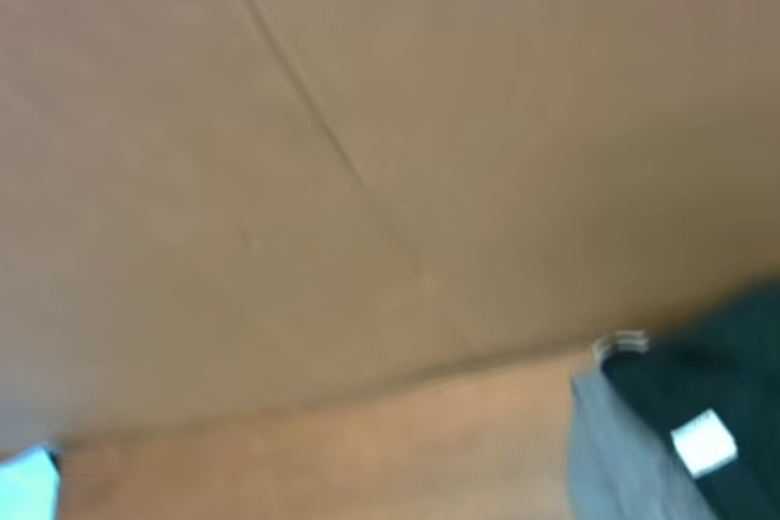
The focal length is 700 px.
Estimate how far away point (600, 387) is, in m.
0.54
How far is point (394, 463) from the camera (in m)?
0.67
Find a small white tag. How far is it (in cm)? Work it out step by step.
Pixel: (703, 443)
Endpoints: (691, 422), (717, 466)
Size in the image = √((717 − 691)² + (466 − 422)²) = 51 px
Physical size ≈ 3.4 cm
Distance = focal length × physical size / size in the image = 700 × 3.4 / 51 = 46.7 cm
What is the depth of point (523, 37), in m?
0.40
